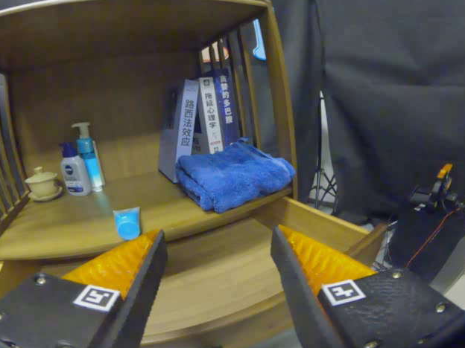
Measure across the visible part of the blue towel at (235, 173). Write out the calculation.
Actual span ≈ 17.6 cm
Edges: (184, 189), (284, 159)
Apparent span = √((284 - 184)² + (189 - 159)²) = 104 px
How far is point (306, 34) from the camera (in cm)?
103.6
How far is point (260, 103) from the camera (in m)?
0.92
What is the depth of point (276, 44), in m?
0.38
